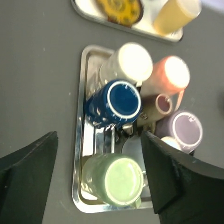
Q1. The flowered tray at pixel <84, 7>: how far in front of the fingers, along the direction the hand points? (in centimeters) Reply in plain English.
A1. Along where the gripper points, the separation between its tips and the flowered tray at pixel <84, 7> is 39.4 cm.

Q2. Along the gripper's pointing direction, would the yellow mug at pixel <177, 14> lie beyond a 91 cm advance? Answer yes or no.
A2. no

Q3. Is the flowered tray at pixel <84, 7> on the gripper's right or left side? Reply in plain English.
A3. Relative to the gripper, the flowered tray at pixel <84, 7> is on the left.

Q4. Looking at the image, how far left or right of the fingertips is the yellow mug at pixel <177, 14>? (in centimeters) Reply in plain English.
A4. The lateral move that lines the hand up with the yellow mug at pixel <177, 14> is 19.2 cm to the right.

